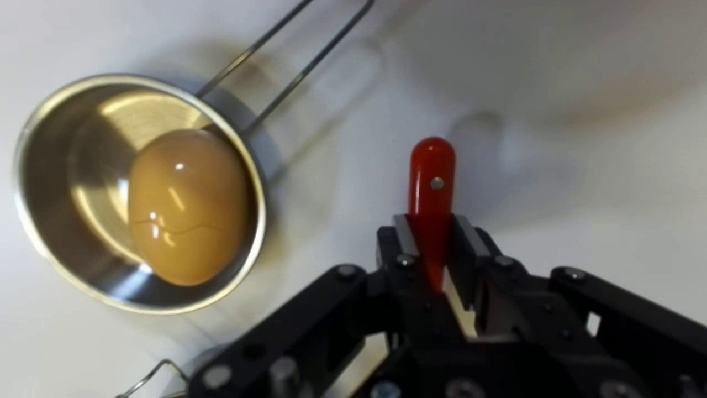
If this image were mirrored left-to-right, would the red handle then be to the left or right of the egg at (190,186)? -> left
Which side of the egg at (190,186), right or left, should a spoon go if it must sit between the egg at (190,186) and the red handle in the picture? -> right
